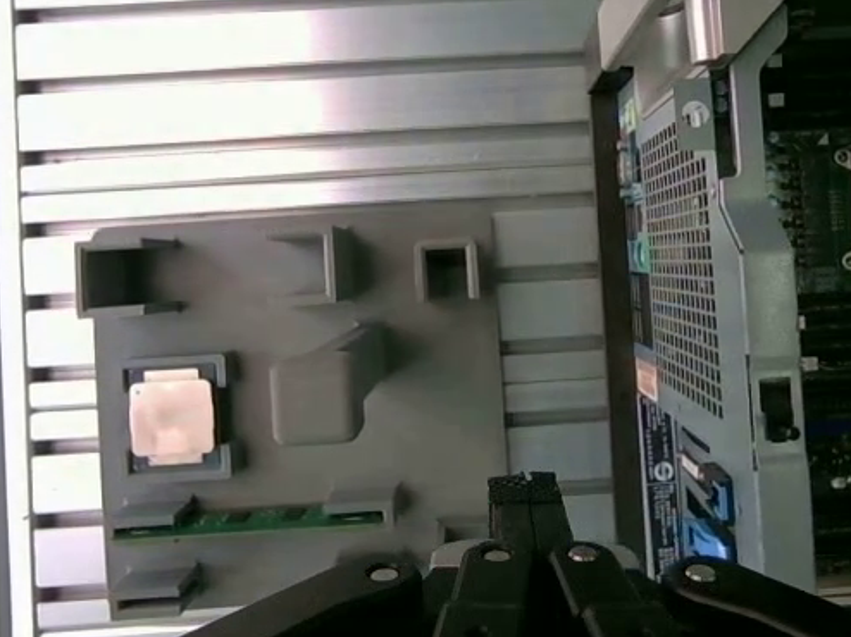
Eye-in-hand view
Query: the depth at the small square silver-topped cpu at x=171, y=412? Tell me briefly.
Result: Measured from the camera, the small square silver-topped cpu at x=171, y=412 is 0.351 metres away.
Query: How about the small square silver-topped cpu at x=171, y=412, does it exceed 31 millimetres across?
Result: Yes.
